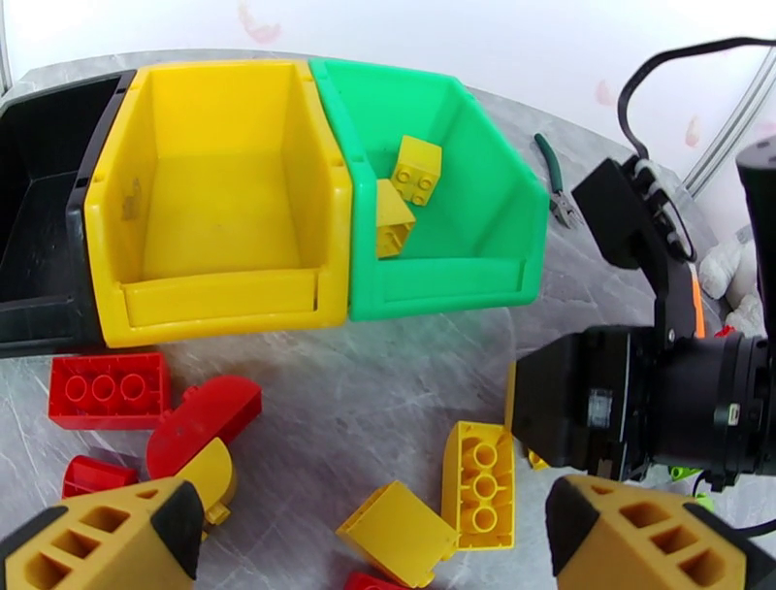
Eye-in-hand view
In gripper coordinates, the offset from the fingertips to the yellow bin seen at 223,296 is 70 millimeters left, 8 millimeters up and 98 millimeters forward.
